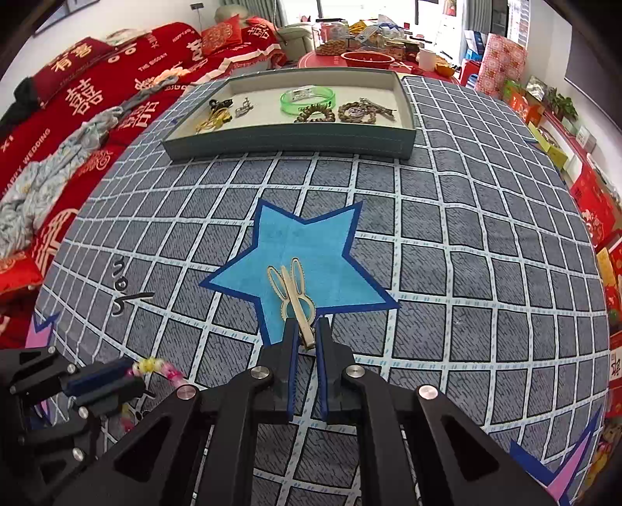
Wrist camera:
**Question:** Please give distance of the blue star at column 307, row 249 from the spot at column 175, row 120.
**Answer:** 40.2 centimeters

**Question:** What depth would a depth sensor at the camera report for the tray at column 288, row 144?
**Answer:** 21.8 centimeters

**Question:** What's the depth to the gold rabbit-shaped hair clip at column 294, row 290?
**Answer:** 14.0 centimeters

